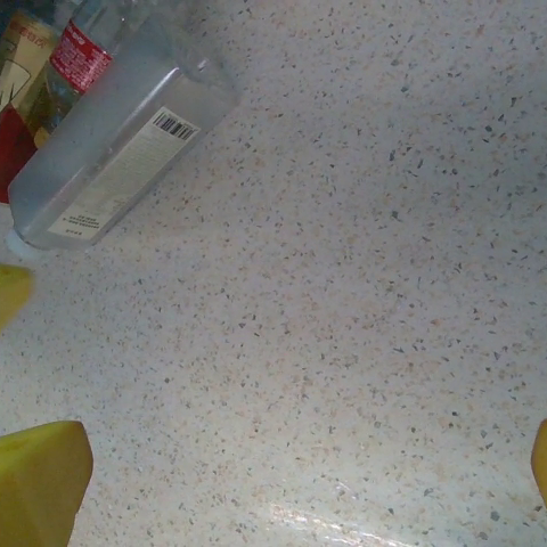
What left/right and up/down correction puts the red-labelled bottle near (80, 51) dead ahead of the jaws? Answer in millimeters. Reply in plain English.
149 mm to the left and 77 mm up, then it's aligned.
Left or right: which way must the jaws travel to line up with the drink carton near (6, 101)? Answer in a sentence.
It's left for the drink carton near (6, 101).
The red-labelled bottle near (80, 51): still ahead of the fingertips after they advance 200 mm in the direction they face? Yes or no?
Yes
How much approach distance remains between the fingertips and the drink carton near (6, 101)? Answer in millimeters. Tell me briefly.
Approx. 284 mm.
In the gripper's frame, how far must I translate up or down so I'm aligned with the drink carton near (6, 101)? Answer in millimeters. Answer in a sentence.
The TCP, moving up or down in gripper coordinates to center on the drink carton near (6, 101), needs to go 44 mm up.
